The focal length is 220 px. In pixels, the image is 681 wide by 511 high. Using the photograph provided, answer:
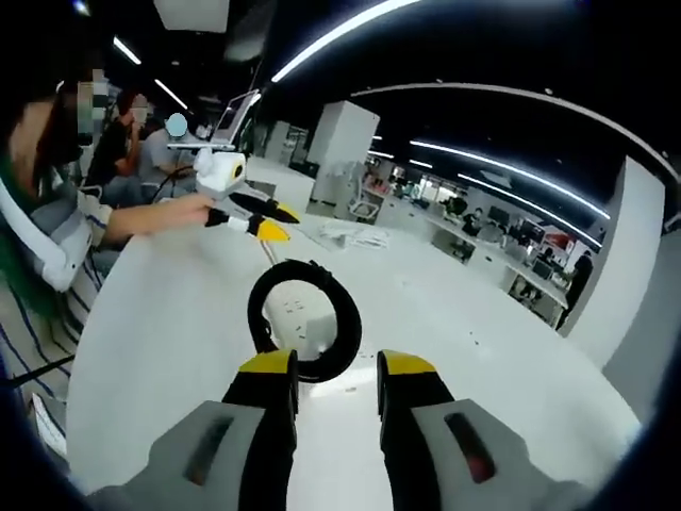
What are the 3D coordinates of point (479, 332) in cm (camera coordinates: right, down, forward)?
(30.2, 17.0, 39.0)

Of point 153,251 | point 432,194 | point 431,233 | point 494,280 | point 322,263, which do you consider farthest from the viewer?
point 432,194

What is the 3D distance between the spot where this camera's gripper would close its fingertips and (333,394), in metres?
0.116

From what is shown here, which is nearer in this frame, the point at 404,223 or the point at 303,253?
the point at 303,253

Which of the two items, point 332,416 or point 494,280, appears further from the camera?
point 494,280

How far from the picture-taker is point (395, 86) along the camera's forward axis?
2.755 metres

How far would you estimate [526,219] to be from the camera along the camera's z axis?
3.498 m

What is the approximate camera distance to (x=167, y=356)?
160mm

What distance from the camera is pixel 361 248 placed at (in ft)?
2.136

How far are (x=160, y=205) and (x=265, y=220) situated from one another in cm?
22.9

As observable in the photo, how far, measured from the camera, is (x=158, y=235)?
1.132 ft

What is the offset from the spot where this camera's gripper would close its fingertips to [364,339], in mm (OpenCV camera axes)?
(25, 64, 169)

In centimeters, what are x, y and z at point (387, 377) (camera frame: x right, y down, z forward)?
(2.1, 5.4, 8.5)

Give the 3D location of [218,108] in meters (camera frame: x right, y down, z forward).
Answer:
(-2.794, -3.391, 3.849)

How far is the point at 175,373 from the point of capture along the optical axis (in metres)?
0.148

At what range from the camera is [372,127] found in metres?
4.263

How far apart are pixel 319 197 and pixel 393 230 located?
357.4 centimetres

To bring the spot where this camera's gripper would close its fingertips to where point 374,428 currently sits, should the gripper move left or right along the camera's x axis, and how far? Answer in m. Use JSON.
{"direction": "right", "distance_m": 0.023}

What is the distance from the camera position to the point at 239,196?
0.340m

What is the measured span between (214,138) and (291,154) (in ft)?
14.977

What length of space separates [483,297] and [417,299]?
0.327 m

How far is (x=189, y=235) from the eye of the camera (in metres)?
0.396

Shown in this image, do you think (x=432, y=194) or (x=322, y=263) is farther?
(x=432, y=194)

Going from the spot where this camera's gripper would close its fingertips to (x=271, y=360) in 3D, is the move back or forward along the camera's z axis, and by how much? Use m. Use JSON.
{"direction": "back", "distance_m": 0.034}

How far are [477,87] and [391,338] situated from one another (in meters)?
3.068

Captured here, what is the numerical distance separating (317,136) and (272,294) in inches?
191.44

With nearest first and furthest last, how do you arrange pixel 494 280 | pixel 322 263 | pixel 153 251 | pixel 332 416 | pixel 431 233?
pixel 332 416
pixel 153 251
pixel 322 263
pixel 494 280
pixel 431 233
